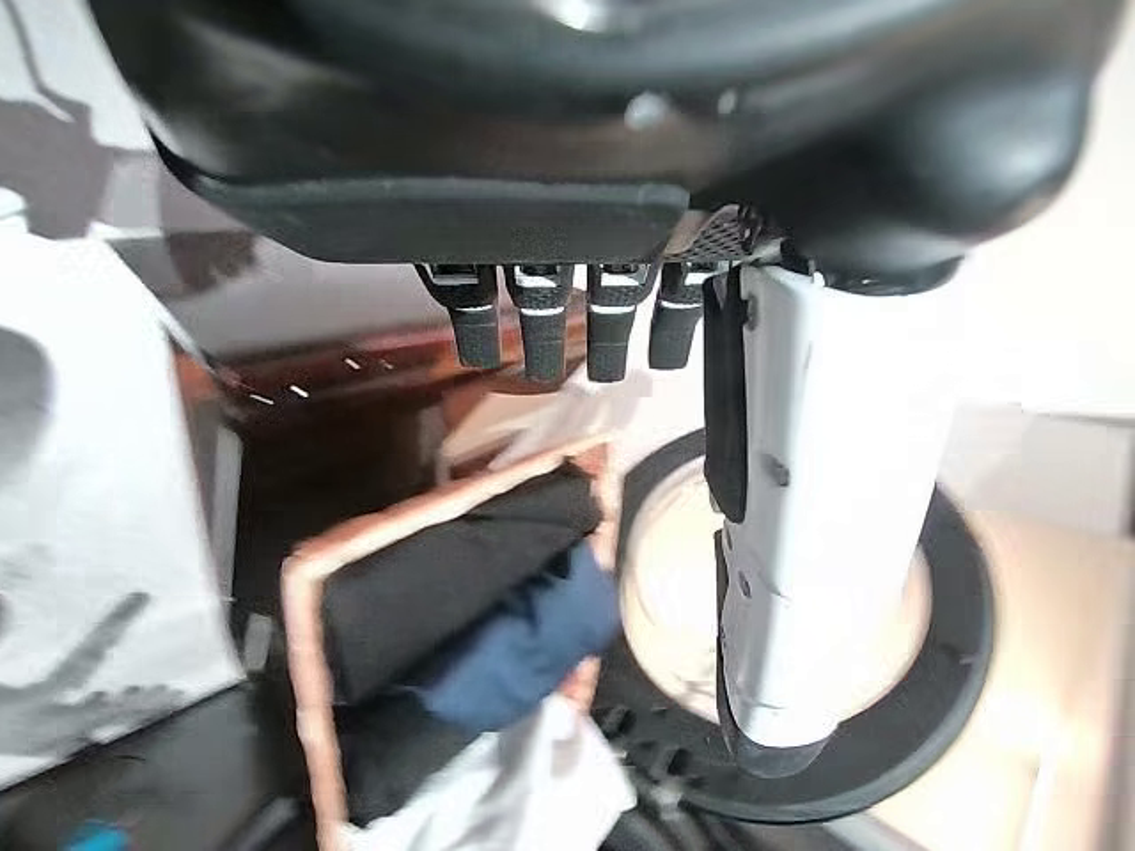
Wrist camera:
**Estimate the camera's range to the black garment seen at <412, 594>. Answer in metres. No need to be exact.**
0.34

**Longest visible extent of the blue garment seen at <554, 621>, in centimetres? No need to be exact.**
16

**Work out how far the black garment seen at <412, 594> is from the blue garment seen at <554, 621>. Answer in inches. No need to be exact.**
4

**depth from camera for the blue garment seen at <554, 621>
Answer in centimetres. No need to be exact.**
40

